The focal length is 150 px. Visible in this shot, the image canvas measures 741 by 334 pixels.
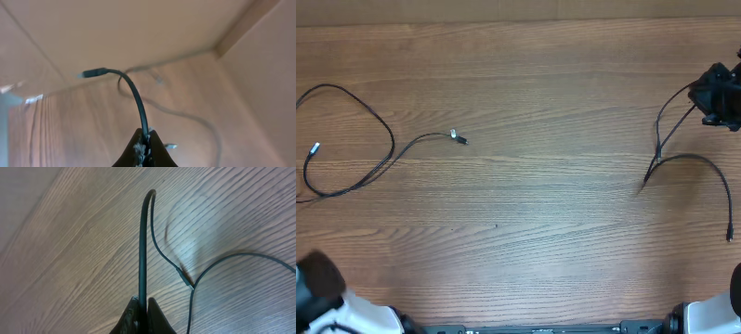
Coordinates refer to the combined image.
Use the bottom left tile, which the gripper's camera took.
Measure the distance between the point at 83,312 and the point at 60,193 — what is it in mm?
312

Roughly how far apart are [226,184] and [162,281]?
0.683ft

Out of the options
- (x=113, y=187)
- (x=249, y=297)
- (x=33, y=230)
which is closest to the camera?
(x=249, y=297)

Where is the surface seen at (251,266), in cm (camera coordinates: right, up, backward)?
(17.2, -2.8, -24.4)

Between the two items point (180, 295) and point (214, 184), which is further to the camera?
point (180, 295)

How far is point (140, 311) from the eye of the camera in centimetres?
8.1

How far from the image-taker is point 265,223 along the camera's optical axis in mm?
232

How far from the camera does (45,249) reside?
16.61 inches

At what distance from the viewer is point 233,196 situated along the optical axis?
0.245 m

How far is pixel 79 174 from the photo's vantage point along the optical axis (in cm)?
35.6

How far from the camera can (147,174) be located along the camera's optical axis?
0.295 m

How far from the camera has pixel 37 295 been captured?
0.453 meters

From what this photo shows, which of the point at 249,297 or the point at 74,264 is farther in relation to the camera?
the point at 74,264

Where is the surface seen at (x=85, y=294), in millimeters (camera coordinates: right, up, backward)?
(-155, -114, -380)

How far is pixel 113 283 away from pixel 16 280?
14.80 inches

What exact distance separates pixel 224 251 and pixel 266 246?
0.198ft

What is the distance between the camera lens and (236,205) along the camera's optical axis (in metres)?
0.244
